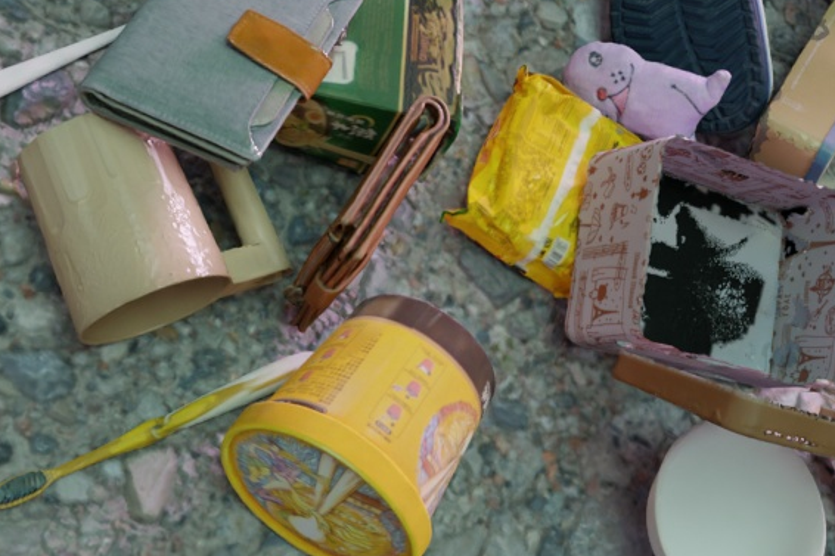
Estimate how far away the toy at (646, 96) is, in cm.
91.2
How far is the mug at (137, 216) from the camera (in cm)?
73.5
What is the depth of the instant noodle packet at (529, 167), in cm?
87.2
